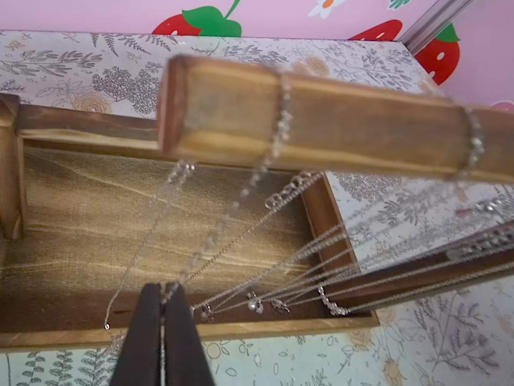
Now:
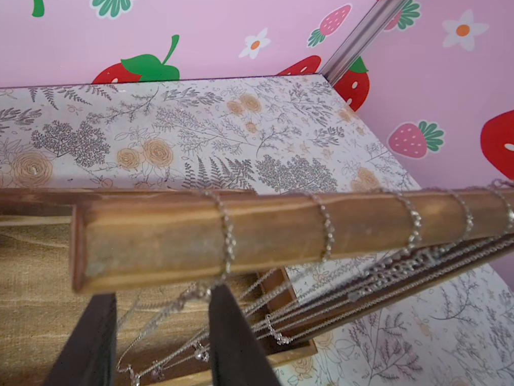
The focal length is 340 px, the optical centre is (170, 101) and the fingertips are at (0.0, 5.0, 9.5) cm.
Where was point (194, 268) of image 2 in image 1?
[309, 146]
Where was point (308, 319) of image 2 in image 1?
[375, 288]
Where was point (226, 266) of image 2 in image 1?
[346, 155]
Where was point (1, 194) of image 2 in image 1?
[67, 111]
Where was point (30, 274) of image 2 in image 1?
[87, 207]
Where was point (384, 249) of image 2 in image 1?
out of view
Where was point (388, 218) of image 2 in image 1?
out of view
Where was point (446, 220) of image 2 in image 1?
out of view
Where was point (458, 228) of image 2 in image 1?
out of view
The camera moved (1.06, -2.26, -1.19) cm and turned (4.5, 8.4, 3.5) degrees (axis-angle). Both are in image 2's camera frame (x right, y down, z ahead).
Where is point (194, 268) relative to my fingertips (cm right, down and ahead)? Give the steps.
Match in image 1: (309, 146)
Lens distortion: small, but non-square pixels can throw off triangulation
Estimated depth: about 7.3 cm
Right of the camera: about 0.5 cm
Down from the camera: about 3.4 cm
Offset = (right, down, depth) - fingertips = (0.5, 3.4, 7.3) - (0.0, 5.0, 9.5) = (0.5, -1.6, -2.2) cm
If I closed now, would that point be between the fingertips? no
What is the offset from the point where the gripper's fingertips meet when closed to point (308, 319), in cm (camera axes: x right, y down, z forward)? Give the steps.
Match in image 1: (375, 288)
Lens distortion: small, but non-square pixels can throw off triangulation
Estimated depth: about 27.3 cm
Right of the camera: about 11.1 cm
Down from the camera: about 16.4 cm
Offset = (right, down, depth) - fingertips = (11.1, 16.4, 27.3) - (0.0, 5.0, 9.5) = (11.1, 11.4, 17.8) cm
If I closed now, would that point be between the fingertips? no
